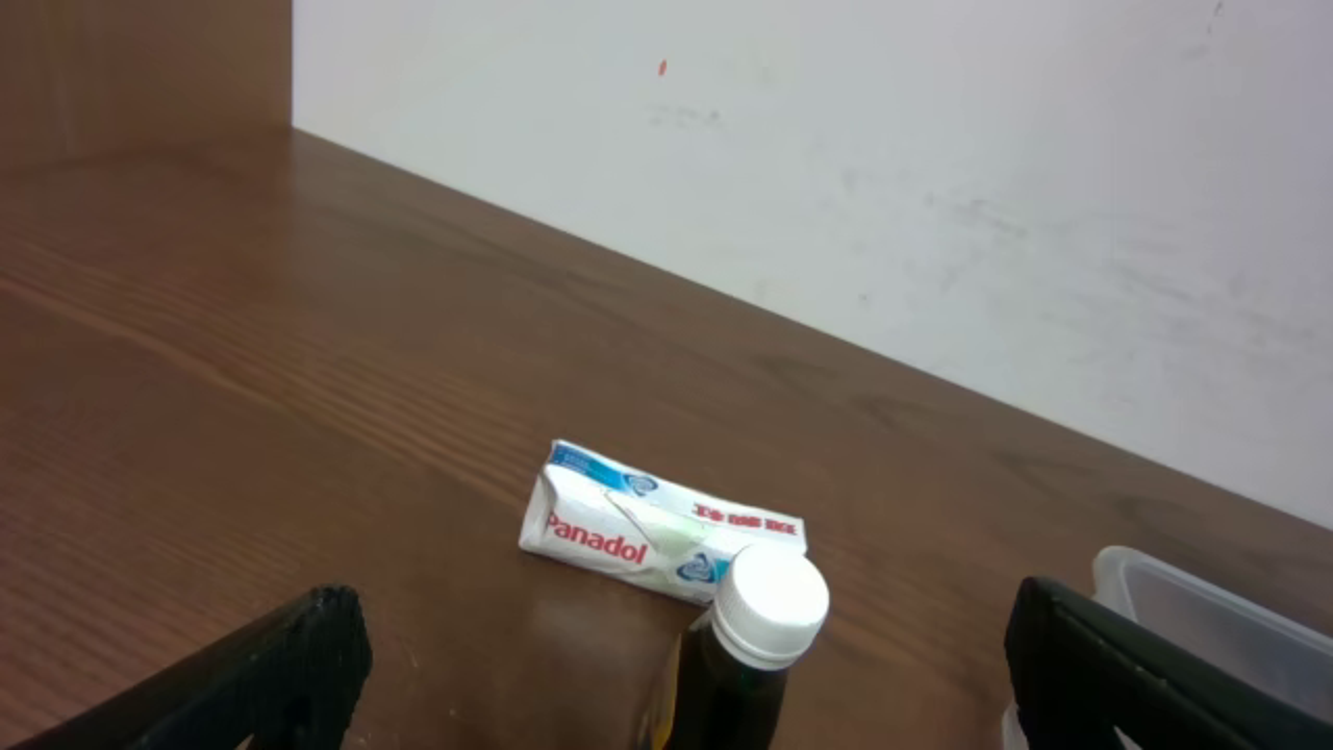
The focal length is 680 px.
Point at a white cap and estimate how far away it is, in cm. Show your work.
Position in the image: (771, 605)
Edges: (743, 660), (797, 552)
Size in the image = √((797 - 743)² + (660 - 552)²) = 121 px
Actual size ≈ 3.4 cm
Depth = focal length × actual size / size in the image = 680 × 3.4 / 121 = 19.1 cm
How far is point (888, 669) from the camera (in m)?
0.320
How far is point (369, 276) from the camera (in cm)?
48.8
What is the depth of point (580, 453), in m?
0.309
